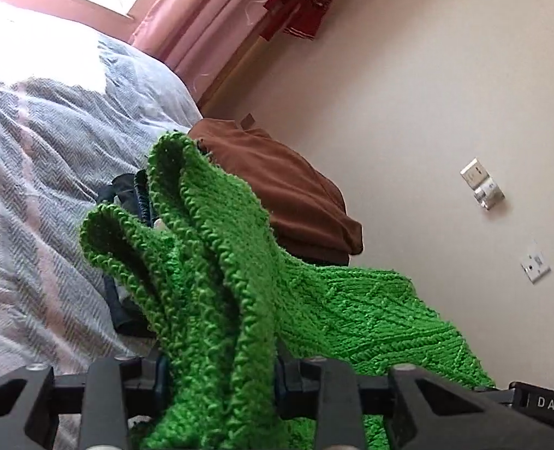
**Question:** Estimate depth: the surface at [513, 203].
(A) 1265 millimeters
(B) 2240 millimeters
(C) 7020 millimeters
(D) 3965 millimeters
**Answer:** A

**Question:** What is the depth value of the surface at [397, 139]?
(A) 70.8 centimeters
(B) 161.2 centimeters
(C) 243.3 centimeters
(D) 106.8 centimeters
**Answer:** B

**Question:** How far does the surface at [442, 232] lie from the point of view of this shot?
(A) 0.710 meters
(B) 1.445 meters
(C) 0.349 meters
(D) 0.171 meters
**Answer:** B

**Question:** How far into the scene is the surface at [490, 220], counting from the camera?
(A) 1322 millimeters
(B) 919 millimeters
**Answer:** A

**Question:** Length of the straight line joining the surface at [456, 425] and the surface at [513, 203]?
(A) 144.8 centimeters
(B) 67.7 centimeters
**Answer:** A

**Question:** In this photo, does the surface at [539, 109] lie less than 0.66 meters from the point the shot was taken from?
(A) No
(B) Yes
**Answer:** A

